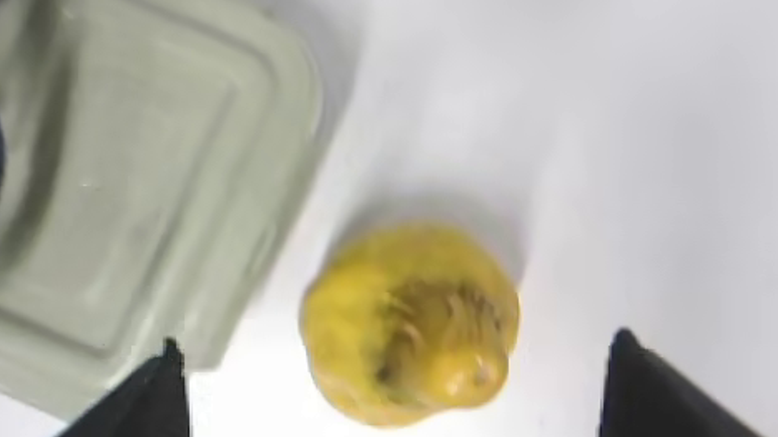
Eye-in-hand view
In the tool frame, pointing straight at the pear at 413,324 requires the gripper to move down.
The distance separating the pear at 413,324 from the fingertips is 14 centimetres.
